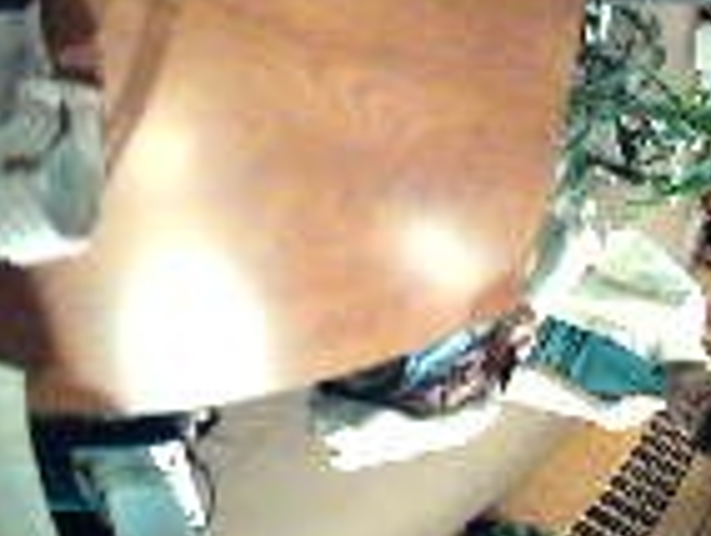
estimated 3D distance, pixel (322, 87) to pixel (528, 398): 1.012 metres
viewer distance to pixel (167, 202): 0.249 metres
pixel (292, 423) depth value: 1.601 metres
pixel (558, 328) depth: 0.889 metres
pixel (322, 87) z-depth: 0.258 metres
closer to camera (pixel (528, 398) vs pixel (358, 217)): Pixel (358, 217)
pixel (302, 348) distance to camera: 0.374 metres
